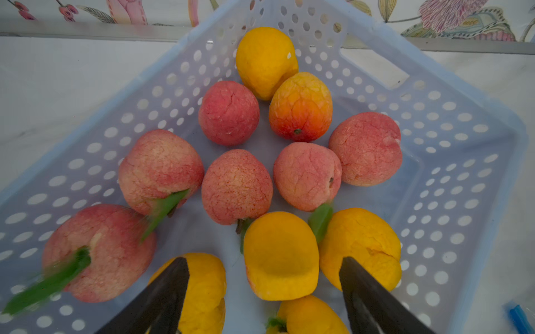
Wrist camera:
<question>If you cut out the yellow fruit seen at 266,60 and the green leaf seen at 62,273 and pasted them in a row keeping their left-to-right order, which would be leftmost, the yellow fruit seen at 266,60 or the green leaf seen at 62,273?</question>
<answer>the green leaf</answer>
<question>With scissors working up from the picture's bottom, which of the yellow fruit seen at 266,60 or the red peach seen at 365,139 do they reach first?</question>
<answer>the red peach</answer>
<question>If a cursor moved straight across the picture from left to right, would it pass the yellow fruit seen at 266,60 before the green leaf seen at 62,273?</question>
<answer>no</answer>
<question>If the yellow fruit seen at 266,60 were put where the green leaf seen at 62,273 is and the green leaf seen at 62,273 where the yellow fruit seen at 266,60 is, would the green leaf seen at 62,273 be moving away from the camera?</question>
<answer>yes</answer>
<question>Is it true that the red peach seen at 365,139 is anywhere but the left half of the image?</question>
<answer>yes</answer>
